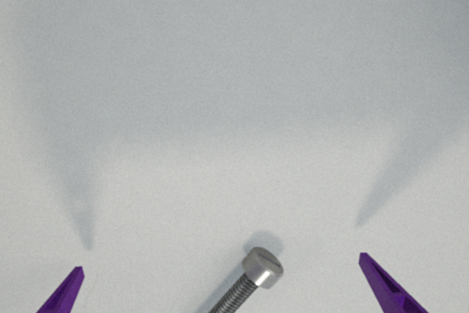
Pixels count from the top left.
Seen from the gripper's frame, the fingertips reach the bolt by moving 12 mm right, 4 mm down and 2 mm back.
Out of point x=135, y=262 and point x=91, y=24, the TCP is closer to point x=135, y=262.
